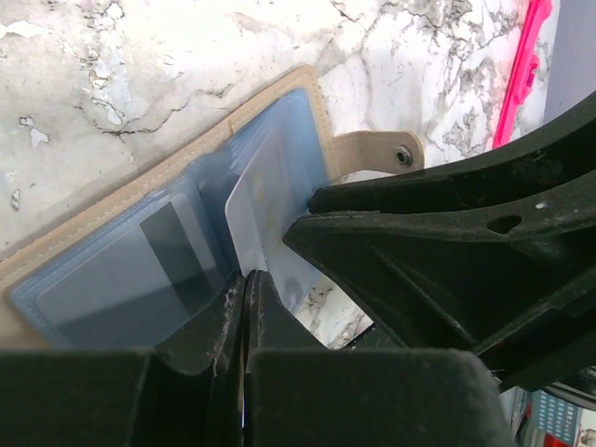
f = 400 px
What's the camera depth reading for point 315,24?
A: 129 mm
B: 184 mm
B
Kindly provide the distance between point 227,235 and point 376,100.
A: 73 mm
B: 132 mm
B
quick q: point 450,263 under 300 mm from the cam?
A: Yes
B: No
A
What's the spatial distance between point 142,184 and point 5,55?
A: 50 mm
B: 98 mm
A
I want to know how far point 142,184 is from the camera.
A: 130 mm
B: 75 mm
A
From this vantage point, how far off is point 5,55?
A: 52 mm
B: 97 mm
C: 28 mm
B
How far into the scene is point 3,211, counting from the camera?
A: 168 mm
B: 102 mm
B
